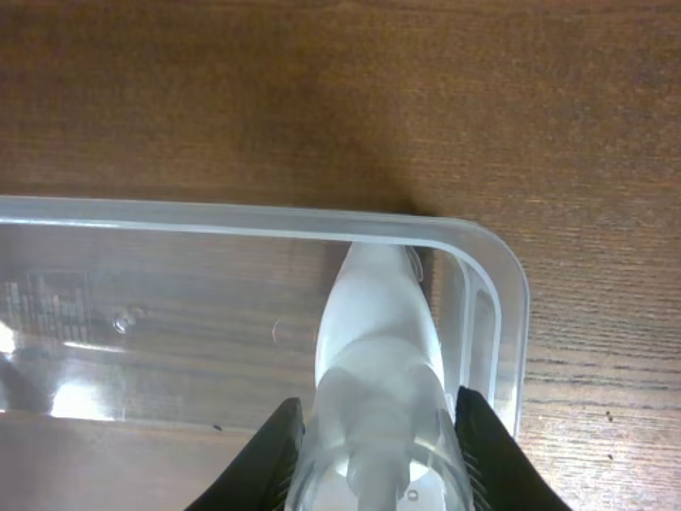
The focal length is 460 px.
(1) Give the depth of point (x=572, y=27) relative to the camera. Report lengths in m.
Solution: Around 0.179m.
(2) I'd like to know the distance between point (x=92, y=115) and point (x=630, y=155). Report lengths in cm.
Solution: Approximately 23.5cm.
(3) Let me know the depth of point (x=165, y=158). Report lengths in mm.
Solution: Maybe 211mm.
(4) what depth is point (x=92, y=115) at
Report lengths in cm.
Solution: About 21.1cm from the camera.
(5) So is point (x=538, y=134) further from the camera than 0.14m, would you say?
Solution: Yes.
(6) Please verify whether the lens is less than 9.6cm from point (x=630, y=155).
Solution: No.
